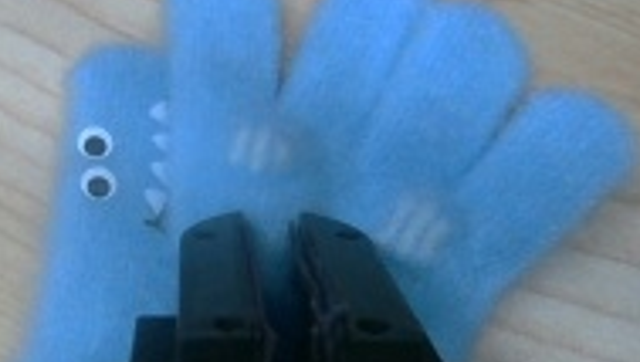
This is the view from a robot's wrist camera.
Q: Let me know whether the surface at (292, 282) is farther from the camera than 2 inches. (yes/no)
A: yes
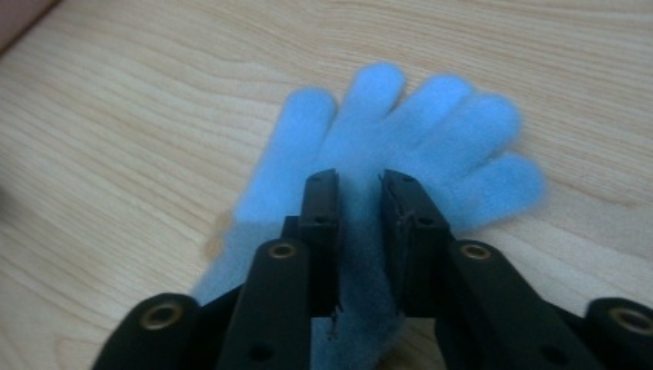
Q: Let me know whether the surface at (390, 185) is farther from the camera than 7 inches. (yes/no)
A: no
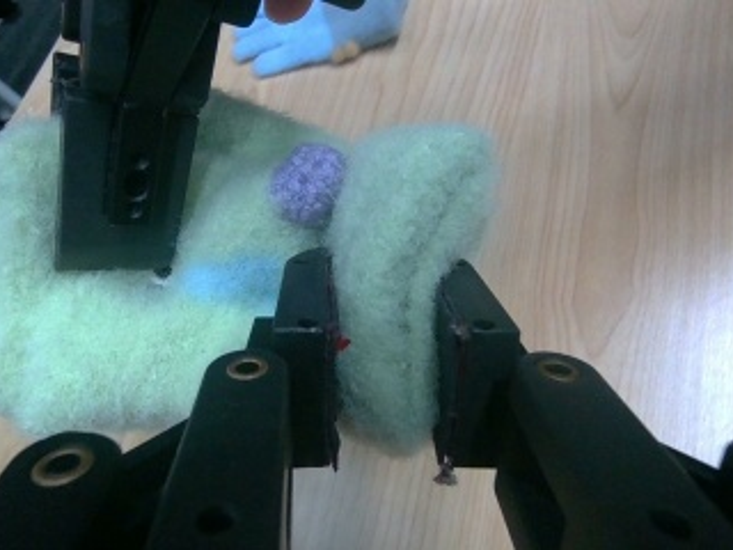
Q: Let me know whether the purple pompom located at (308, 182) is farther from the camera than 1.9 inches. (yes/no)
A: yes
